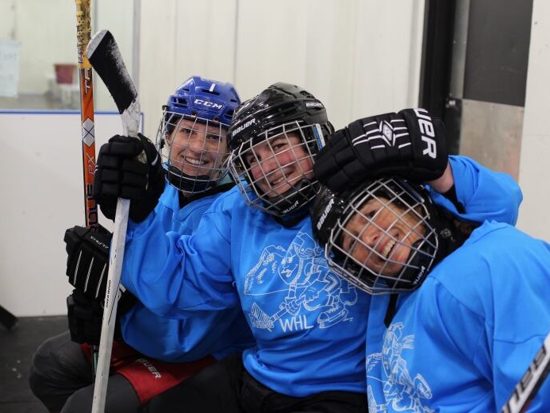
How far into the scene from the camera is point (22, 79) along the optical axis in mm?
4092

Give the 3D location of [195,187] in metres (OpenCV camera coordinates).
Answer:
(-0.21, -0.05, 2.11)

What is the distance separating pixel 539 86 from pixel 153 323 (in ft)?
5.37

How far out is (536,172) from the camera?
280 centimetres

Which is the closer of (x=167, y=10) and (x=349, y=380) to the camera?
(x=349, y=380)

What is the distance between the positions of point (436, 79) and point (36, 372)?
2533 millimetres

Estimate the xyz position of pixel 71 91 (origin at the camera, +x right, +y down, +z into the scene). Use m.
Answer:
(-1.07, -0.61, 4.18)

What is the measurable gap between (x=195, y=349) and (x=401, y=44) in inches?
97.1

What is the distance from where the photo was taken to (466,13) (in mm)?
3787

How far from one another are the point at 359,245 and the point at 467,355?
262 millimetres

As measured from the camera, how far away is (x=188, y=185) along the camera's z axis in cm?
210

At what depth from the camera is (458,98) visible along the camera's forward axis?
3863mm

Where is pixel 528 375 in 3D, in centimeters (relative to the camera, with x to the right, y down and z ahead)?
(34, 23, 106)

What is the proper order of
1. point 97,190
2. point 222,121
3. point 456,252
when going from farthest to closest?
point 222,121 → point 97,190 → point 456,252

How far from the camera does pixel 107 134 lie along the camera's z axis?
12.9ft

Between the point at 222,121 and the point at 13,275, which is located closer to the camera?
the point at 222,121

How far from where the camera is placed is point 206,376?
6.08ft

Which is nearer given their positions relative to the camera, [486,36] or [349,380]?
[349,380]

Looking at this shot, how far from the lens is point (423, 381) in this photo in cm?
138

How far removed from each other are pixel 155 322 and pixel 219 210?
34 centimetres

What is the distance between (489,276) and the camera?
51.1 inches

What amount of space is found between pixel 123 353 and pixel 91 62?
0.90m

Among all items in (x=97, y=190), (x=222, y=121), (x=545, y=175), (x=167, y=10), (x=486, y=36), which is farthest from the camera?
(x=167, y=10)
